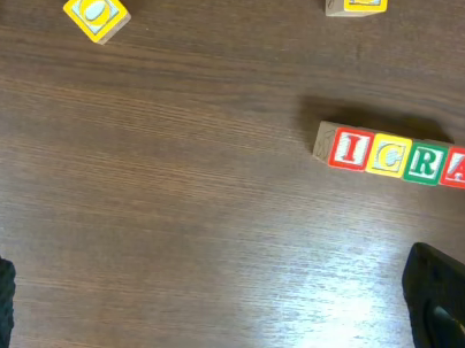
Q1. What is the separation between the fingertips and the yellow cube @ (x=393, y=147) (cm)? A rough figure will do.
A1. 23 cm

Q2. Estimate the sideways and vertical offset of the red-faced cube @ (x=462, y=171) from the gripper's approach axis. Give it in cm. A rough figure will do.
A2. Right 20 cm / down 7 cm

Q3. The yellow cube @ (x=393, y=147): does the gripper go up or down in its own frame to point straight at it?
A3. Down

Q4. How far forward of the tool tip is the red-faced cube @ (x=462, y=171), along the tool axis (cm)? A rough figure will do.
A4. 17 cm

